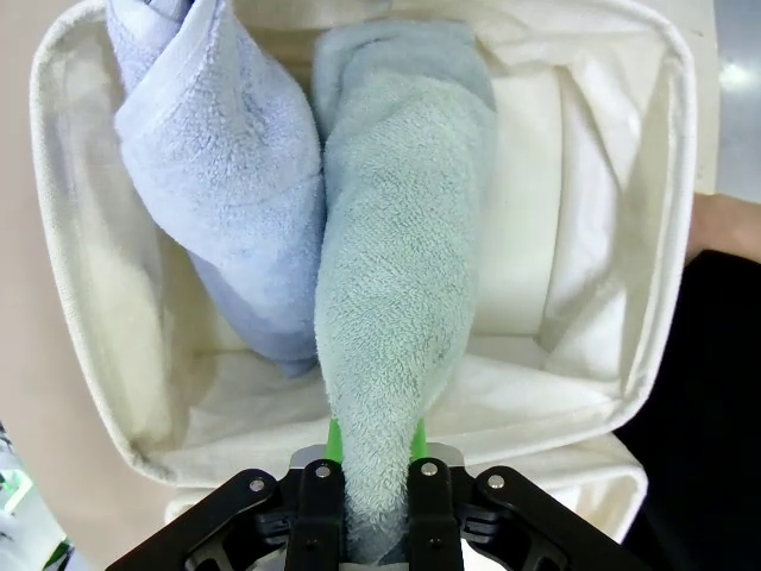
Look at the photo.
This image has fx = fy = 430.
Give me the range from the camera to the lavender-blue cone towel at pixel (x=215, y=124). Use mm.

The depth is 134 mm.

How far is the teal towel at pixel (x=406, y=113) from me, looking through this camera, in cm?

I'd estimate 16.3 cm.

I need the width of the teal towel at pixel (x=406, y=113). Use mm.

Close to 52 mm.

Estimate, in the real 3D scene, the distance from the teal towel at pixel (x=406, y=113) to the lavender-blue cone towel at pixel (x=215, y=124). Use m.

Roughly 0.074 m.

